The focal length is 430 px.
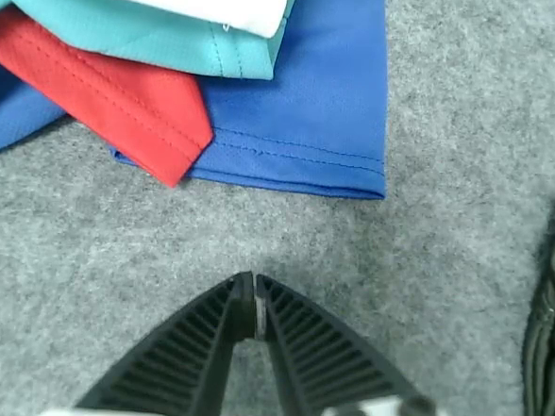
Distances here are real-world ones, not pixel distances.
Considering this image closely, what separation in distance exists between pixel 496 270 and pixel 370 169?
69 mm

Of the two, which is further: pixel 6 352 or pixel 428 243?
pixel 428 243

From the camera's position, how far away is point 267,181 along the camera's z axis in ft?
0.530

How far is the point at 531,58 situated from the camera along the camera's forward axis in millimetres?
212

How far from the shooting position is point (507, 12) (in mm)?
216

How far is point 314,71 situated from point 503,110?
0.308 feet

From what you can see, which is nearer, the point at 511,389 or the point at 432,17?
the point at 511,389

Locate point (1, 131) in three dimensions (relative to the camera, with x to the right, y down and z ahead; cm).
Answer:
(-9.2, -2.5, 14.2)

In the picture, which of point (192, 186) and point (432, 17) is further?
point (432, 17)

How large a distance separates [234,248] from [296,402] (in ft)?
0.274

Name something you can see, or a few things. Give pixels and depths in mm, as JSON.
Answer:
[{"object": "red shirt", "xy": [119, 97], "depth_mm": 140}, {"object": "flat royal-blue shirt", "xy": [326, 108], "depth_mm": 174}, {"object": "teal knit shirt", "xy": [166, 32], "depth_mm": 129}]

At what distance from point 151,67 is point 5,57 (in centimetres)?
4.2

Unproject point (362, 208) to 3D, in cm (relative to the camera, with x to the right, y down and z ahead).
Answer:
(3.5, 0.0, 17.3)

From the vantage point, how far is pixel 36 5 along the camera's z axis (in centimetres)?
11.4

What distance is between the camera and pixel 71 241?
0.146m

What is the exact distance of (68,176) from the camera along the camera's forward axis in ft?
0.496

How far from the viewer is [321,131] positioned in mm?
171

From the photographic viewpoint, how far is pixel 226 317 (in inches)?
4.13
